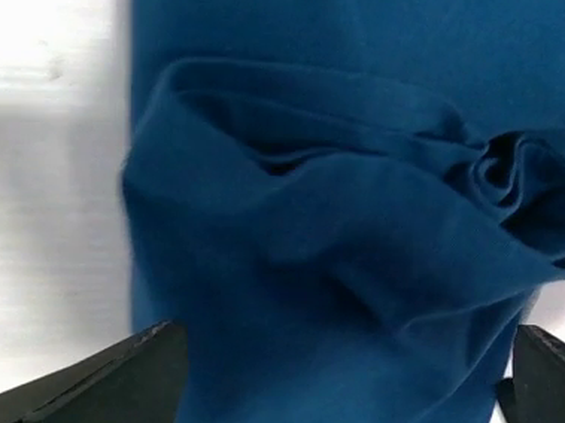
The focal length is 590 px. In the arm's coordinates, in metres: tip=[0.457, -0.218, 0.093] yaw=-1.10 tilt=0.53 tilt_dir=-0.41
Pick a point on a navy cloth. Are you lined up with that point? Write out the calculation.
Navy cloth: pixel (380, 97)
Going straight down, the gripper lands at: (299, 264)
Offset right in the picture: about 0.029 m
Offset up in the picture: about 0.047 m
Picture right, in the arm's axes = (cos(yaw), sin(yaw)) = (cos(-1.10), sin(-1.10)) = (0.454, -0.891)
Picture up, in the arm's axes = (-sin(yaw), cos(yaw)) = (0.891, 0.454)
Move = offset right * picture right + offset up * picture up = 0.029 * (0.454, -0.891) + 0.047 * (0.891, 0.454) = (0.055, -0.005) m
New position = tip + move = (0.457, -0.218) + (0.055, -0.005) = (0.512, -0.223) m
Length of the move = sqrt(0.055^2 + (-0.005)^2) = 0.055 m
Lined up (within 0.02 m)? 0.055 >= 0.02, so no
